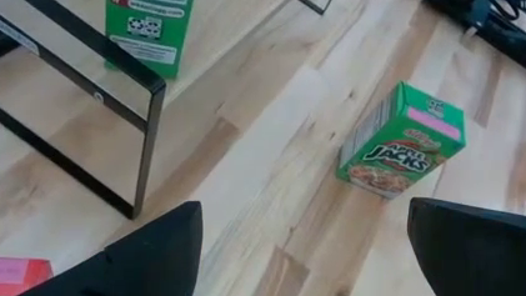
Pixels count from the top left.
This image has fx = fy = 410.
the green box depth from viewpoint: 37.3cm.
the green box major axis length: 12.1cm.
the green box est. width: 8.2cm.
